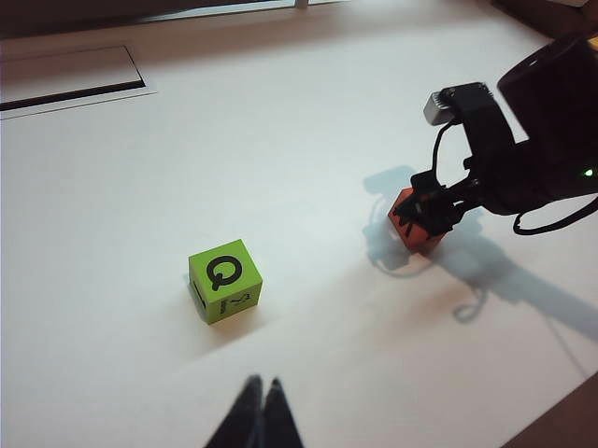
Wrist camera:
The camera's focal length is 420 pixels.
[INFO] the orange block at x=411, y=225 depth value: 47.7 cm
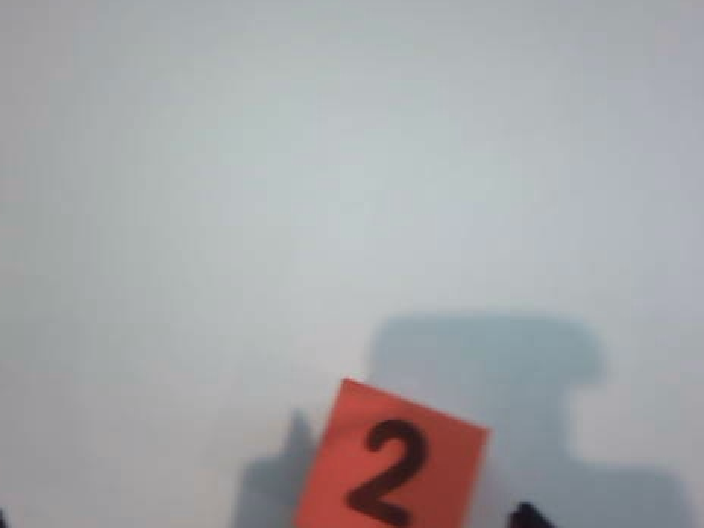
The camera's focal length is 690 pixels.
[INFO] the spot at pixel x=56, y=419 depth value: 28.9 cm
